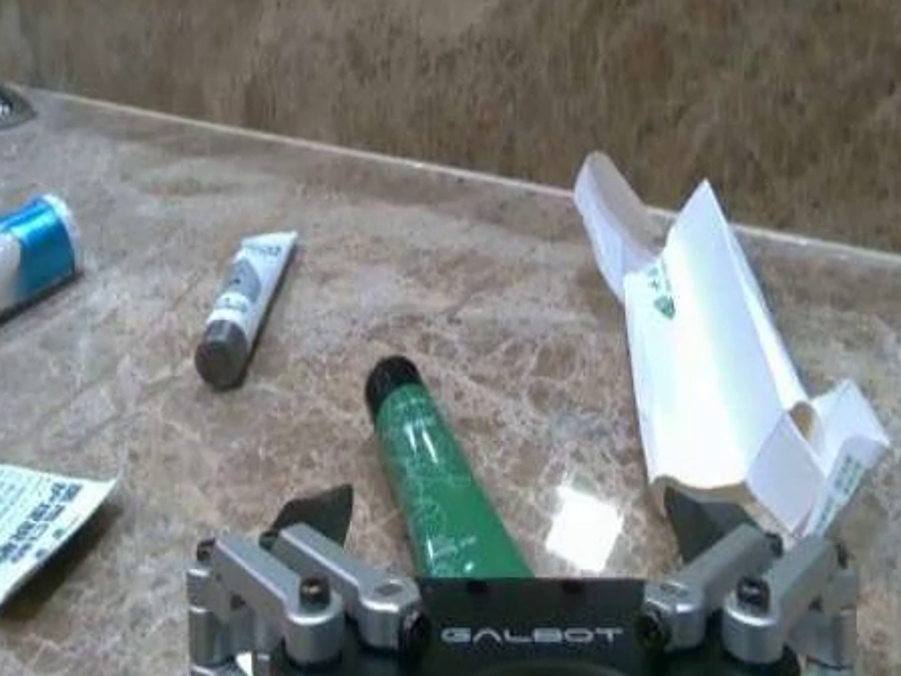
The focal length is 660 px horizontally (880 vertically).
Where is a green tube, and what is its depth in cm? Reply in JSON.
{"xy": [435, 475], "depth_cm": 22.4}
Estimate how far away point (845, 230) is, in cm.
33.4
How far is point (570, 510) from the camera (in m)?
0.24
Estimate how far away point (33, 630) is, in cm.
22.1
